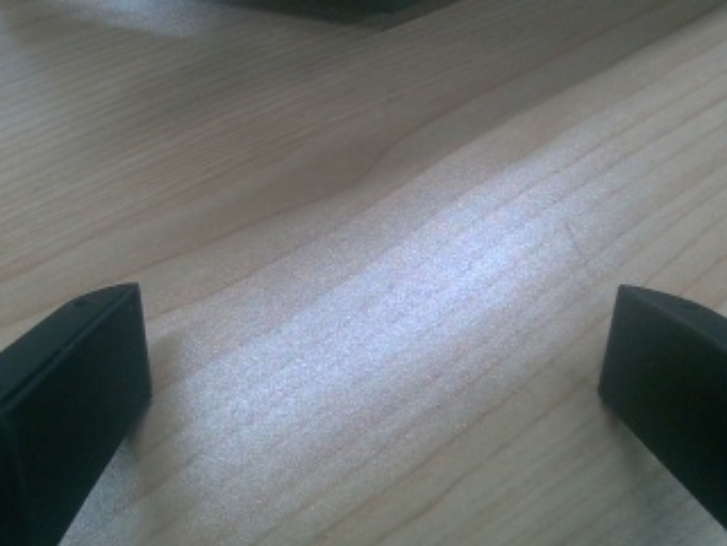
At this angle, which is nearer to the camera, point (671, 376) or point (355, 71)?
point (671, 376)

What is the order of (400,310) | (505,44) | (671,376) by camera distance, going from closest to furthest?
(671,376) < (400,310) < (505,44)

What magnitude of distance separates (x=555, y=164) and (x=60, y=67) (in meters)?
0.17

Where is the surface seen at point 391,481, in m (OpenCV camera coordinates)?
(0.006, 0.046, 0.110)

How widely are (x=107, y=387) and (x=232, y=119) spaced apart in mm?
107

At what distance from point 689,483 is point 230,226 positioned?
11.7 cm

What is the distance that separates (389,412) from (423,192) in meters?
0.07

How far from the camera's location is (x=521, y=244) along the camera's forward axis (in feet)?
0.46

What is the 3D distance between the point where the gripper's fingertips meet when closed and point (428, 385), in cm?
2.5

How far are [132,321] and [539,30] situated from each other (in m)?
0.18

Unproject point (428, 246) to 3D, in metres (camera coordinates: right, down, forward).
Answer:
(0.018, -0.007, 0.139)

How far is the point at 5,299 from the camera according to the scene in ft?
0.42

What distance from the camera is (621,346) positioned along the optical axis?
0.09 m

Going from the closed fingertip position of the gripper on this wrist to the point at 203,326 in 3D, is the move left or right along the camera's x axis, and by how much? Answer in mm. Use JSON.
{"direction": "left", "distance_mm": 44}

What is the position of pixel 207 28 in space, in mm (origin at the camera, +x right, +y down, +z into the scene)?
(-58, -91, 180)

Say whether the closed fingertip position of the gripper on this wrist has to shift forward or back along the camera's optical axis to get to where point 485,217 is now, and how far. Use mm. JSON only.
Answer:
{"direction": "forward", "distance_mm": 31}

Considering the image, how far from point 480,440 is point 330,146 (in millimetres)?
96

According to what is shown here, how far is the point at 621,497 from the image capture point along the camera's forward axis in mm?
111

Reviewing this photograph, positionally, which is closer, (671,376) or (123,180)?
(671,376)

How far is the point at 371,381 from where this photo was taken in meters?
0.12

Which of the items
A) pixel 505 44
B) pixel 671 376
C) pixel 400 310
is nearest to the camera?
pixel 671 376

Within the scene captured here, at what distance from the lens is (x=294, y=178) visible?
0.15 meters

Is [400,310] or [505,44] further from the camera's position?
[505,44]

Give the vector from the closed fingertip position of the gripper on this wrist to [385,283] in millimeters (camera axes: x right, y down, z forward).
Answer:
(3, -5, 20)

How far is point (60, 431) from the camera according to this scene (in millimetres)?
65

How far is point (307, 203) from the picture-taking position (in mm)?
145

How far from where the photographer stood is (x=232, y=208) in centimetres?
14.3
